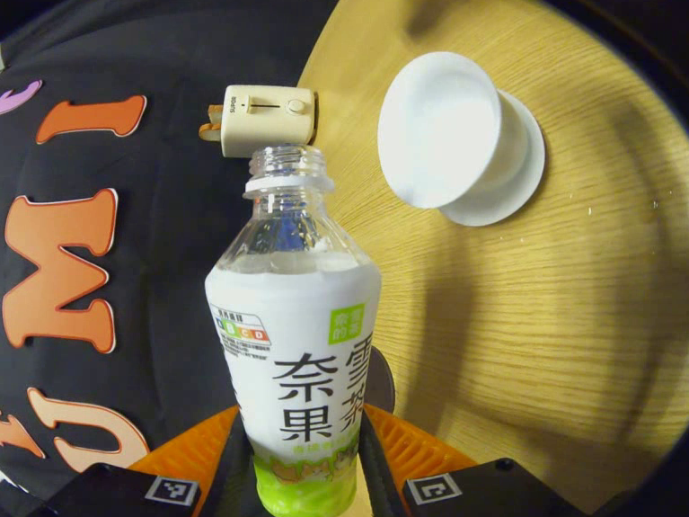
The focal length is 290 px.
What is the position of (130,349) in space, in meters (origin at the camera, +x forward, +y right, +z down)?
(0.415, -0.410, 0.192)

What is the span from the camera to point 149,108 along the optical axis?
0.466 m

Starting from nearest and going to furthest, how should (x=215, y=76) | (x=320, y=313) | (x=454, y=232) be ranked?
(x=320, y=313) → (x=454, y=232) → (x=215, y=76)

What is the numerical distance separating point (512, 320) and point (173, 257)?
550 mm

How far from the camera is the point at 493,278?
6.08 inches

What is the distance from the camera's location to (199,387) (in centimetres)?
47.1

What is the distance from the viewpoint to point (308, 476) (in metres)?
0.085

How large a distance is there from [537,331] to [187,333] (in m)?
0.555

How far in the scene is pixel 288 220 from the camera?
3.47 inches

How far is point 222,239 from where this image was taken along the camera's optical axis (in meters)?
0.538

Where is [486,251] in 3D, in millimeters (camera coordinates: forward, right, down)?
(161, 87, -7)

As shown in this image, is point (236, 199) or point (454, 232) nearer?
point (454, 232)

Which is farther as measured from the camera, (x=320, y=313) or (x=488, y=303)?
(x=488, y=303)

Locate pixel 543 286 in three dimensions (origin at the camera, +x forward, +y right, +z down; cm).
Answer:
(12.2, 10.4, 1.2)

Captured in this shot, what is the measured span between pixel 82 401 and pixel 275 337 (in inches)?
25.75

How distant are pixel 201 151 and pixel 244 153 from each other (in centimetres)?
15.1

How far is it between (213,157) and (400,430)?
63.7 centimetres

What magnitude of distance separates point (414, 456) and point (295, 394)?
0.185 ft

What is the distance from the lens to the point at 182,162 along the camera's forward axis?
1.682 ft

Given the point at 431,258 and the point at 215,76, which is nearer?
the point at 431,258

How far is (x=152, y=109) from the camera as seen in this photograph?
1.536 feet

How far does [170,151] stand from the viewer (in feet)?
1.647

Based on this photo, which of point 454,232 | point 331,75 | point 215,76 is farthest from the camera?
point 215,76
